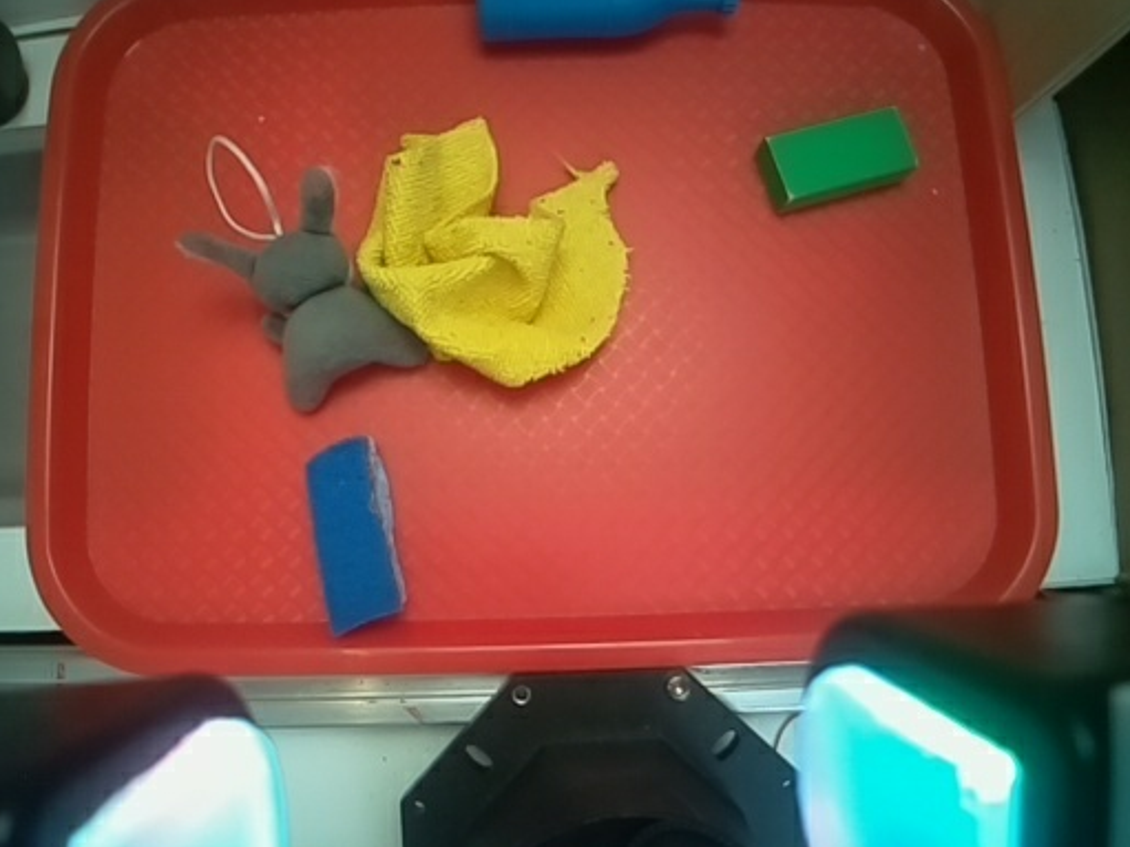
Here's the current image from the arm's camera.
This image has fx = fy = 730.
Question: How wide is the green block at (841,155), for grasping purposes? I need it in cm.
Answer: Around 3.3 cm

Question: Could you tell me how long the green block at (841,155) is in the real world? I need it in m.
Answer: Around 0.067 m

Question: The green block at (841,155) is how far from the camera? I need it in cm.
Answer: Around 30.7 cm

